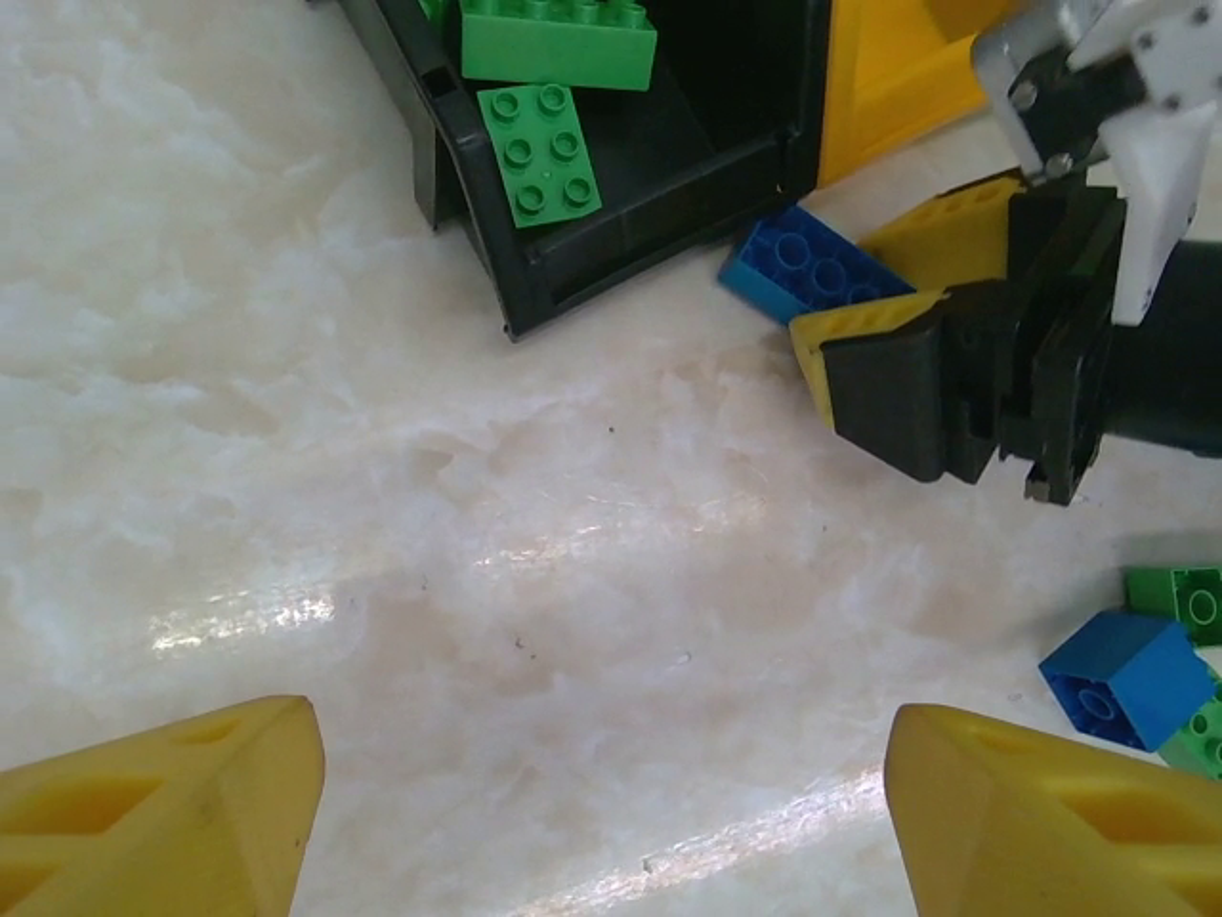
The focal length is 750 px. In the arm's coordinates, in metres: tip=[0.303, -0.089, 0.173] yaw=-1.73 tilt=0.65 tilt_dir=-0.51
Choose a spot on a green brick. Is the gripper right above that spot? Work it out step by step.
Green brick: at (569, 42)
Where the gripper would land: (482, 637)
Error right in the picture ~ 0.019 m
Error up in the picture ~ 0.190 m
Picture right, in the arm's axes = (cos(yaw), sin(yaw)) = (cos(-1.73), sin(-1.73)) = (-0.159, -0.987)
Picture up, in the arm's axes = (-sin(yaw), cos(yaw)) = (0.987, -0.159)
Move = error right * picture right + error up * picture up = 0.019 * (-0.159, -0.987) + 0.190 * (0.987, -0.159) = (0.185, -0.049) m
Goal = tip + move = (0.303, -0.089) + (0.185, -0.049) = (0.488, -0.138) m
Length of the move = sqrt(0.185**2 + (-0.049)**2) = 0.191 m
Lined up (within 0.02 m)? 0.191 >= 0.02, so no
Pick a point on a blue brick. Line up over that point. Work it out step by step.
Blue brick: at (1131, 679)
Where the gripper would land: (482, 637)
Error right in the picture ~ 0.227 m
Error up in the picture ~ -0.016 m
Picture right, in the arm's axes = (cos(yaw), sin(yaw)) = (cos(-1.73), sin(-1.73)) = (-0.159, -0.987)
Picture up, in the arm's axes = (-sin(yaw), cos(yaw)) = (0.987, -0.159)
Move = error right * picture right + error up * picture up = 0.227 * (-0.159, -0.987) + (-0.016) * (0.987, -0.159) = (-0.052, -0.222) m
Goal = tip + move = (0.303, -0.089) + (-0.052, -0.222) = (0.251, -0.311) m
Length of the move = sqrt((-0.052)**2 + (-0.222)**2) = 0.228 m
Lined up before moving (within 0.02 m)? 0.228 >= 0.02, so no
